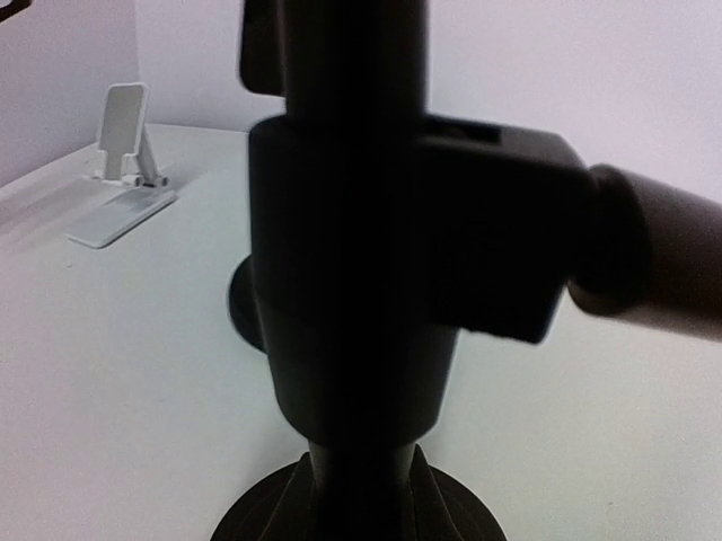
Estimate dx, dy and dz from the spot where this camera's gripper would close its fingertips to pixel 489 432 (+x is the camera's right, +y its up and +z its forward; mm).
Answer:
(68, -28, 81)

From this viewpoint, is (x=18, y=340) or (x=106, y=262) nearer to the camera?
(x=18, y=340)

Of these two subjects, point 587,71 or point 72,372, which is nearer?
point 72,372

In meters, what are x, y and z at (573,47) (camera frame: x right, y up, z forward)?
(0.266, 0.270, 0.362)

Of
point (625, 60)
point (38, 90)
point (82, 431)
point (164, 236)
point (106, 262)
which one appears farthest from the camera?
point (38, 90)

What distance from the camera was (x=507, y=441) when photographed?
0.170 metres

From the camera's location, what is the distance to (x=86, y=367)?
0.186 meters

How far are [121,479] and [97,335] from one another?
0.106 metres

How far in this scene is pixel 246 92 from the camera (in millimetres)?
562

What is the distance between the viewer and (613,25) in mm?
325

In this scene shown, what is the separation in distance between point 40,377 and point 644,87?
0.643 metres

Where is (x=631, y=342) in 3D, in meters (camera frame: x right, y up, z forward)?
(0.201, -0.051, 0.228)

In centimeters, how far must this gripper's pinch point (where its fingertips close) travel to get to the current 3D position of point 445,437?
9.5

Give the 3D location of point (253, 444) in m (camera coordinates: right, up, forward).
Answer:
(-0.046, -0.080, 0.163)

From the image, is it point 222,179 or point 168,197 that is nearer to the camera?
point 168,197

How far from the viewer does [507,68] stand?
1.345ft

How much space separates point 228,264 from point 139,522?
0.192 m

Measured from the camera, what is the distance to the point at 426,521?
63 mm

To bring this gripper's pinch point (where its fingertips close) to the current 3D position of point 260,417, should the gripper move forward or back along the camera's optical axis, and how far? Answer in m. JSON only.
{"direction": "forward", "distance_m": 0.083}

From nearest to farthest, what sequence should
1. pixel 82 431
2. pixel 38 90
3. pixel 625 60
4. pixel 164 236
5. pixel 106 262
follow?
pixel 82 431 → pixel 106 262 → pixel 164 236 → pixel 625 60 → pixel 38 90

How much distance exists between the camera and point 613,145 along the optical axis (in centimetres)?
40.3

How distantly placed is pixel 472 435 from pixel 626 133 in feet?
1.448

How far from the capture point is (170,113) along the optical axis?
63.7cm

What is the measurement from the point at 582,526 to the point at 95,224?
1.388ft

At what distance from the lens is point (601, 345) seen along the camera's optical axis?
0.226 metres

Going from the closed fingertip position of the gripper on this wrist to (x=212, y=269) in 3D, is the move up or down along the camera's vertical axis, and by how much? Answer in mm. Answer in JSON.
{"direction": "up", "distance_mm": 53}

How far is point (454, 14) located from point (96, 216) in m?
0.468
